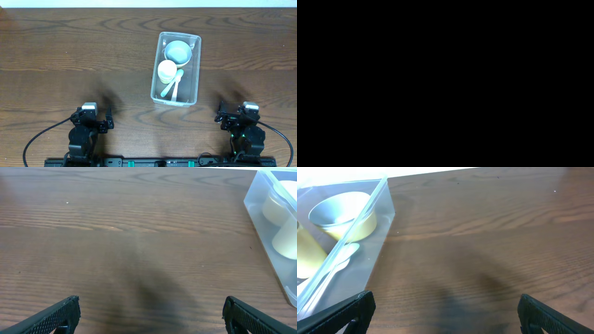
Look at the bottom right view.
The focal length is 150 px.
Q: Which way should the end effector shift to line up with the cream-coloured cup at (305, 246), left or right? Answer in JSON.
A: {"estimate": "left"}
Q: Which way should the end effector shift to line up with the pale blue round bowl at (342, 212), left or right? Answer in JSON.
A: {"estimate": "left"}
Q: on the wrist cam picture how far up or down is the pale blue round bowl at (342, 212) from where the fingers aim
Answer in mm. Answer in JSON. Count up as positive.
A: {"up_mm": 6}
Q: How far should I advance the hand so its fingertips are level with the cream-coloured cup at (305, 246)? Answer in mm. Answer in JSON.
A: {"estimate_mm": 137}
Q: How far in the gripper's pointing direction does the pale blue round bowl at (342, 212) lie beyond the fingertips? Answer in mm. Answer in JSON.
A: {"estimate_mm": 280}
